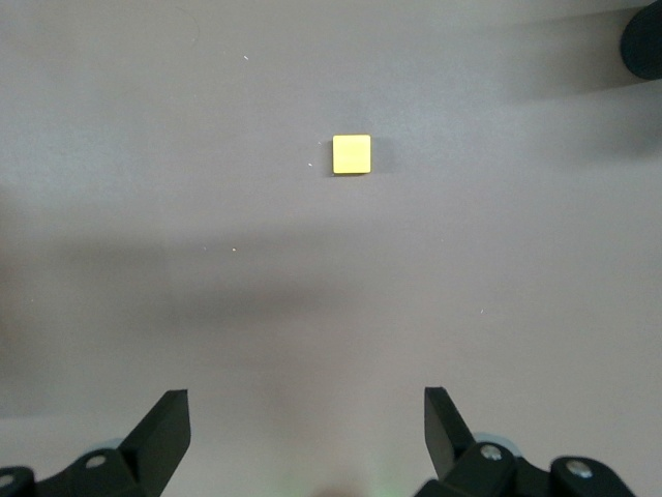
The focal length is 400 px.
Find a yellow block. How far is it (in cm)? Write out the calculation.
Location: (350, 147)
Edge pixels: (352, 135), (352, 173)
Size in the image = 173 - 135 = 38 px
Actual size: about 5.0 cm
Distance = focal length * actual size / size in the image = 400 * 5.0 / 38 = 52.6 cm
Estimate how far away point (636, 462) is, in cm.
65.2
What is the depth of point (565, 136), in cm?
56.1
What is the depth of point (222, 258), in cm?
61.8
